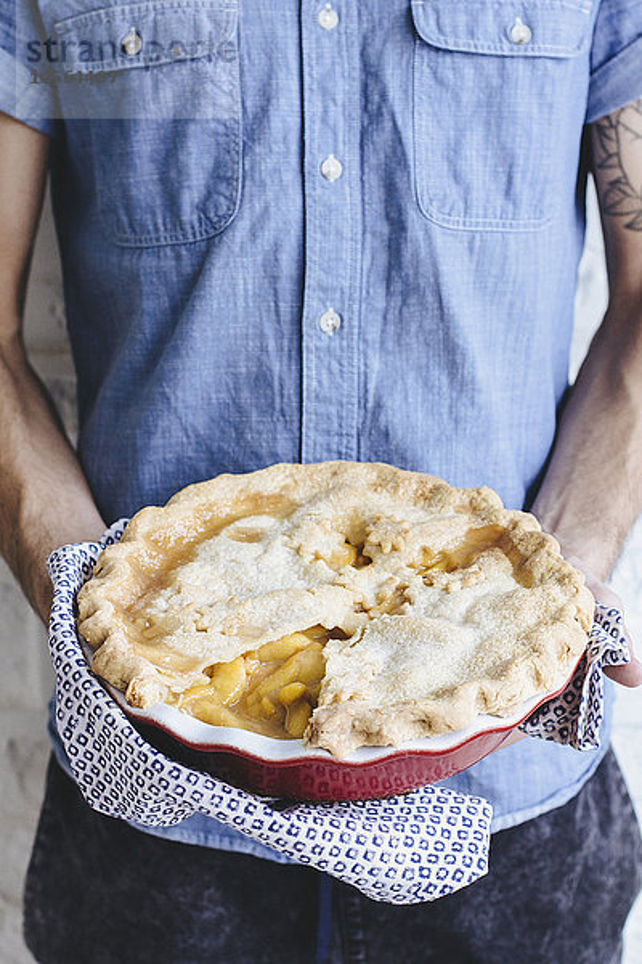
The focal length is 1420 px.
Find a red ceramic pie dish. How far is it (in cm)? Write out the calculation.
Position in the image: (320, 765)
Endpoints: (146, 739), (564, 688)
Size in pixels = √((564 - 146)² + (739 - 688)²) = 421 px
True size ≈ 21.5 cm
Distance = focal length · true size / size in pixels = 1420 · 21.5 / 421 = 72.5 cm
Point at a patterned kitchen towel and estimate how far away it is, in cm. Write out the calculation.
Position in the image: (304, 833)
Endpoints: (58, 722), (491, 813)
Size in pixels = √((491 - 58)² + (813 - 722)²) = 442 px
True size ≈ 23.5 cm
Distance = focal length · true size / size in pixels = 1420 · 23.5 / 442 = 75.5 cm
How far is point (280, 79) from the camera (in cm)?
96.1
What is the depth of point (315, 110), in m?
0.960
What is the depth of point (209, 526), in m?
0.896
